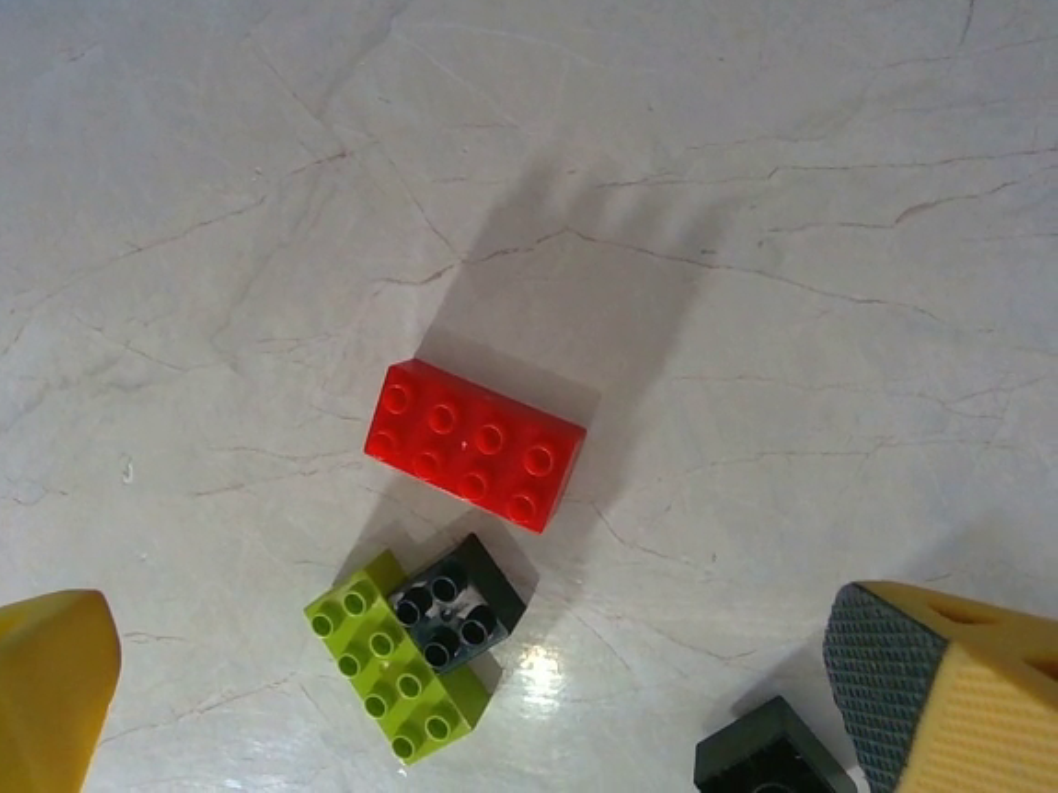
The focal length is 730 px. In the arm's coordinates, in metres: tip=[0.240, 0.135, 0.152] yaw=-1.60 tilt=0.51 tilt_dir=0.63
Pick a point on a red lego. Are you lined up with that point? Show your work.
Red lego: pixel (451, 433)
Spot straight below the gripper: (617, 436)
Offset right in the image ≈ -0.048 m
Offset up in the image ≈ 0.003 m
Image right, in the arm's axes = (cos(yaw), sin(yaw)) = (cos(-1.60), sin(-1.60)) = (-0.029, -1.000)
Image up, in the arm's axes = (-sin(yaw), cos(yaw)) = (1.000, -0.029)
Move = offset right × image right + offset up × image up = -0.048 × (-0.029, -1.000) + 0.003 × (1.000, -0.029) = (0.004, 0.048) m
Target = tip + move = (0.240, 0.135) + (0.004, 0.048) = (0.244, 0.183) m
Length of the move = √(0.004² + 0.048²) = 0.048 m
Lined up (within 0.02 m)? 0.048 ≥ 0.02, so no
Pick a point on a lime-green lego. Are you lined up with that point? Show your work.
Lime-green lego: pixel (422, 709)
Spot straight below the gripper: (617, 436)
Offset right in the image ≈ -0.061 m
Offset up in the image ≈ -0.092 m
Image right, in the arm's axes = (cos(yaw), sin(yaw)) = (cos(-1.60), sin(-1.60)) = (-0.029, -1.000)
Image up, in the arm's axes = (-sin(yaw), cos(yaw)) = (1.000, -0.029)
Move = offset right × image right + offset up × image up = -0.061 × (-0.029, -1.000) + (-0.092) × (1.000, -0.029) = (-0.090, 0.064) m
Target = tip + move = (0.240, 0.135) + (-0.090, 0.064) = (0.150, 0.199) m
Length of the move = √((-0.090)² + 0.064²) = 0.110 m
Lined up (within 0.02 m)? 0.110 ≥ 0.02, so no
